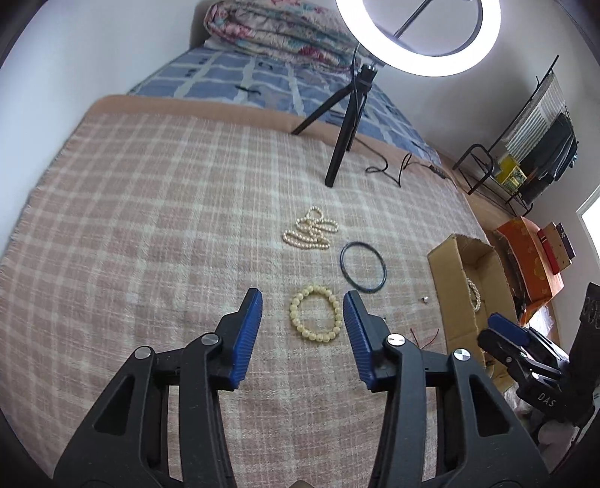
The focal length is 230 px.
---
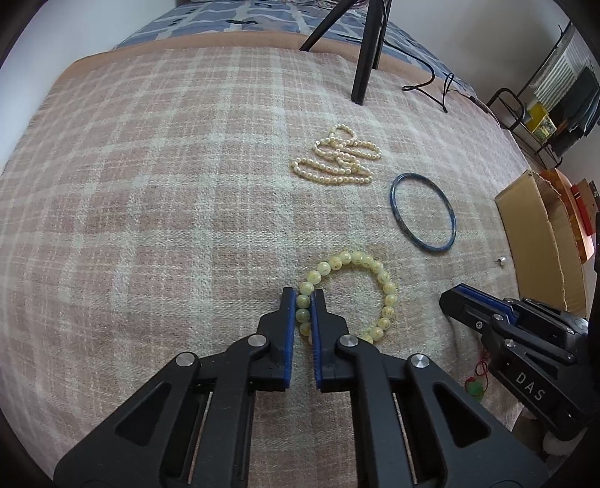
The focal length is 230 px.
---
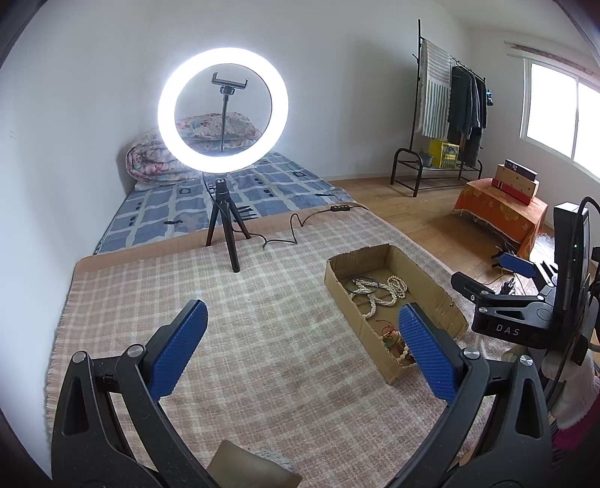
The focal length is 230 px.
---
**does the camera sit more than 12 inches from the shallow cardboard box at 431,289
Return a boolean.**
True

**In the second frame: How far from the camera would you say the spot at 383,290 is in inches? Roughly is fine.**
5

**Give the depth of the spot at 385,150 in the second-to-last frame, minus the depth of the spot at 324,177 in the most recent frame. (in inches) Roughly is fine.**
-72

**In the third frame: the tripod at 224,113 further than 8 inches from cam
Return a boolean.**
True

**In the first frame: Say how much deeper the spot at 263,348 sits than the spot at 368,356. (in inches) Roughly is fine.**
5

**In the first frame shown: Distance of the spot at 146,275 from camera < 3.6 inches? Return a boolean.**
False

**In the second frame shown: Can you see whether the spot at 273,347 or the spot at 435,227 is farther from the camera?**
spot at 435,227

